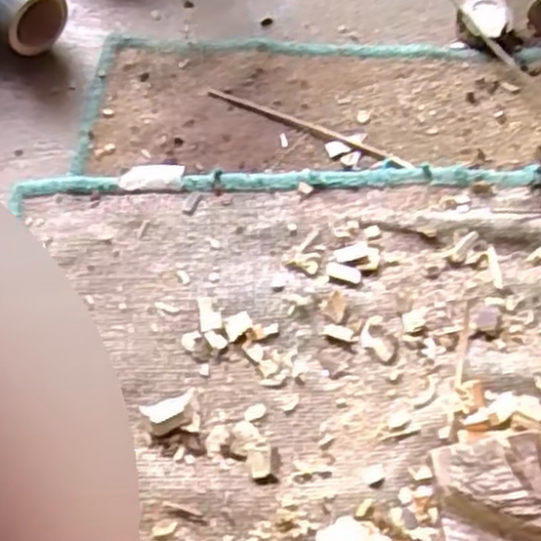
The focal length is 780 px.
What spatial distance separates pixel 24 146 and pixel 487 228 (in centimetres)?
36.6

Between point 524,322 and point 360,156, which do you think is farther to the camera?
point 360,156

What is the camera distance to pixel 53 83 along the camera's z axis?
64.4 cm

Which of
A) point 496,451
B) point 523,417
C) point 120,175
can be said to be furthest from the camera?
point 120,175

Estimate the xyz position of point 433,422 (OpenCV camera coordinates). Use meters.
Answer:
(0.104, 0.095, 0.525)

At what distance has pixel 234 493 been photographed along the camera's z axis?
51.8 cm

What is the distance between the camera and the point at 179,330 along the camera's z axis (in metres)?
0.559

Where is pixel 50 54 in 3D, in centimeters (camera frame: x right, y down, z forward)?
(-18.7, -18.3, 64.5)

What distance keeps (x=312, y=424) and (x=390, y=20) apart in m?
0.347

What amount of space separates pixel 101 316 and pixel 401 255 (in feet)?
0.715

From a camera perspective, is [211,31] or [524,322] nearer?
[524,322]

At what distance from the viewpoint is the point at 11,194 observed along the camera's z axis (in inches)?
23.76

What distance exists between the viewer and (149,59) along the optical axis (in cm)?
64.5

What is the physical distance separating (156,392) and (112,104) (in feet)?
0.783

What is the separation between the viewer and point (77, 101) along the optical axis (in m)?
0.636

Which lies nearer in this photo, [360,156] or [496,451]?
[496,451]

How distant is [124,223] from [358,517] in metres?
0.258

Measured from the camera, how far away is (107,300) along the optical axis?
0.568m

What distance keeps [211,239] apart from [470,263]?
0.188 meters

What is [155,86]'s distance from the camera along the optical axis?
25.07 inches

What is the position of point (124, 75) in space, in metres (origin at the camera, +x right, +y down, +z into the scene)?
(-0.123, -0.163, 0.641)

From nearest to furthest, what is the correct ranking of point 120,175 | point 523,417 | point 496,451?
point 496,451 → point 523,417 → point 120,175

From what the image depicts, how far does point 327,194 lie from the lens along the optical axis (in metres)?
0.589
